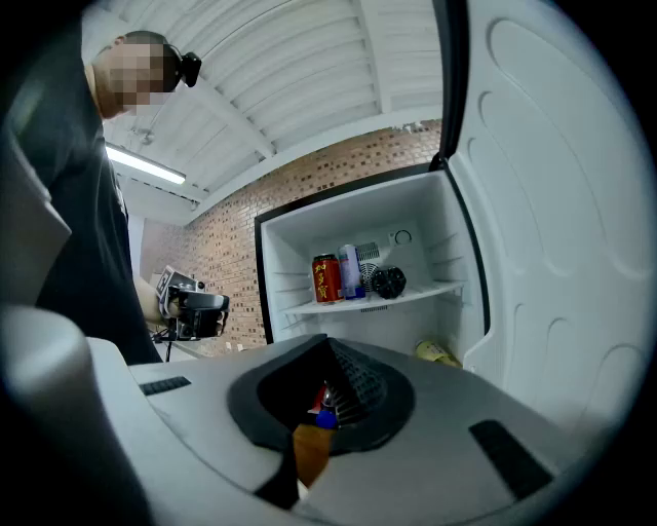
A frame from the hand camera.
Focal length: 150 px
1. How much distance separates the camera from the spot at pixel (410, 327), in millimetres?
403
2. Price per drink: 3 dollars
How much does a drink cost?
A drink costs 3 dollars.
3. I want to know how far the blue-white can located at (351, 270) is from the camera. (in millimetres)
386
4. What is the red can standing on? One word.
Shelf
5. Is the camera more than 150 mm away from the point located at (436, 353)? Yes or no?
Yes.
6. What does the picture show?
A wide-angle view from a gripper facing an open white fridge with a few items inside, while a person in dark clothing stands on the left.
